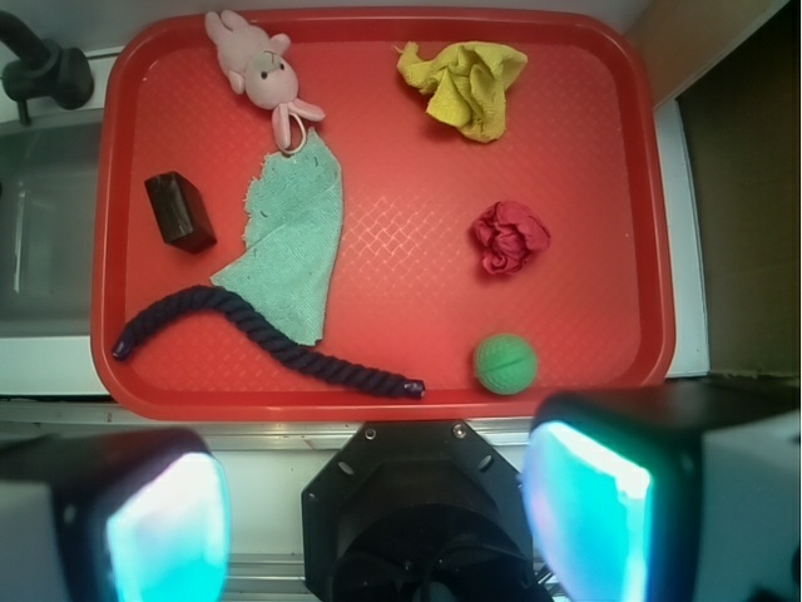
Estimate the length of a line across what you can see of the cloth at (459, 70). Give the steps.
Real size ≈ 5.1 cm
Opposite edges: (442, 122), (469, 41)
Apparent size = √((469 - 442)² + (122 - 41)²) = 85 px
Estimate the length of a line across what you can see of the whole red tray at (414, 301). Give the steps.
Real size ≈ 39.7 cm
Opposite edges: (97, 215), (663, 215)
Apparent size = 663 - 97 = 566 px
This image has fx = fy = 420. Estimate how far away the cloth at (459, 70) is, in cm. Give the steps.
Distance from the camera = focal length × real size / apparent size = 420 × 5.1 / 85 = 25.2 cm
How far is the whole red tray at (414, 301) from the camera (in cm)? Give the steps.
Distance from the camera = focal length × real size / apparent size = 420 × 39.7 / 566 = 29.5 cm
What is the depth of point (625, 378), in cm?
28.1
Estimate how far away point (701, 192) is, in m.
0.30
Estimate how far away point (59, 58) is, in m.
0.28
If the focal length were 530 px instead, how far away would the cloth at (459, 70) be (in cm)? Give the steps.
Distance from the camera = focal length × real size / apparent size = 530 × 5.1 / 85 = 31.8 cm
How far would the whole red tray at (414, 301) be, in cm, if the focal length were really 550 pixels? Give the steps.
Distance from the camera = focal length × real size / apparent size = 550 × 39.7 / 566 = 38.6 cm
